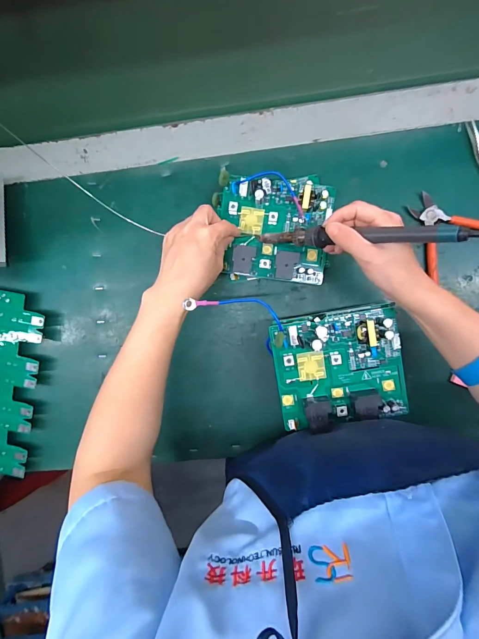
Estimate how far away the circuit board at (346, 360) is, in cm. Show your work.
Edge pixels: (276, 379), (402, 358)
Actual span ≈ 13.2 cm
Apparent span = sqrt((402 - 276)^2 + (379 - 358)^2) = 128 px
Focal length ≈ 330 px
Depth = focal length * actual span / apparent span = 330 * 13.2 / 128 = 34.0 cm
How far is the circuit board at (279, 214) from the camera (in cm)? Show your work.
Edge pixels: (211, 203), (334, 203)
Actual span ≈ 14.3 cm
Apparent span = 334 - 211 = 123 px
Depth = focal length * actual span / apparent span = 330 * 14.3 / 123 = 38.4 cm
